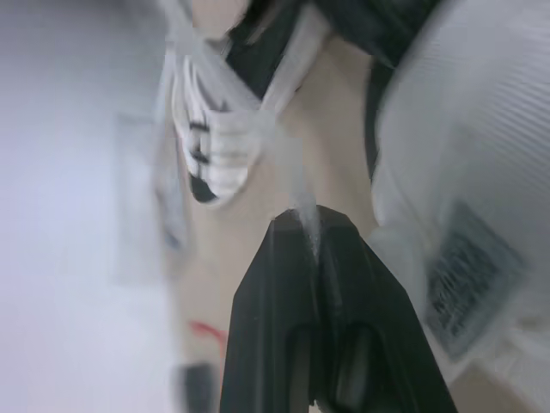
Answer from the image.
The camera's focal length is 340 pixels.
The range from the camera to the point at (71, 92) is 82.2 cm.
